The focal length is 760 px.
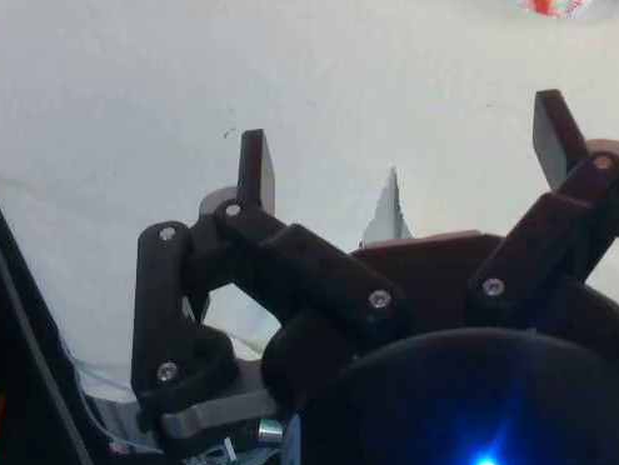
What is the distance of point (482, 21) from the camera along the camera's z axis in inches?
23.39

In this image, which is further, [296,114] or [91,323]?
[91,323]

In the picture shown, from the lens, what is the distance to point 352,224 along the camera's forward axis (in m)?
0.753

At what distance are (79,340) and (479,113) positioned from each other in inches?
20.61

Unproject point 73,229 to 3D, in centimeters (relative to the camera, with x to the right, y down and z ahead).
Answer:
(-23.3, -0.3, 75.2)

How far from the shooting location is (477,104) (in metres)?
0.652

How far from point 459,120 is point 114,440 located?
2.220 ft

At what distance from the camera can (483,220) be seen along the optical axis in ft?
2.471

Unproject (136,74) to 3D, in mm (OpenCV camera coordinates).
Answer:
(-141, -129, 623)

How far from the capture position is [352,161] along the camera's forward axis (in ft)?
2.280

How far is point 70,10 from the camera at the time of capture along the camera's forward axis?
1.907 feet

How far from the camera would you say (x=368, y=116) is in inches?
25.90

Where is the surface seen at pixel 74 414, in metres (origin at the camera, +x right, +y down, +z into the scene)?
(-0.317, 0.246, 1.032)

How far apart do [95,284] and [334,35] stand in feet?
1.278

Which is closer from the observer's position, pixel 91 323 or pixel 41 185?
pixel 41 185

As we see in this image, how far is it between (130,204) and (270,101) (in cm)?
18.3

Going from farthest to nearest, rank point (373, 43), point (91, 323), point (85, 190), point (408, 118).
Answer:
point (91, 323)
point (85, 190)
point (408, 118)
point (373, 43)

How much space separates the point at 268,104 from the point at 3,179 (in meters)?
0.260

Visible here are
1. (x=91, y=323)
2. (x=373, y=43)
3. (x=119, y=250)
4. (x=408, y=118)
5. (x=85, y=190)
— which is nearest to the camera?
(x=373, y=43)

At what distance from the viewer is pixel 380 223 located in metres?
0.746

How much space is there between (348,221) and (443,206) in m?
0.094

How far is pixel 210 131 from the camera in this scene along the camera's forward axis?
2.190ft

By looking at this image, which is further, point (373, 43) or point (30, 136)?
point (30, 136)
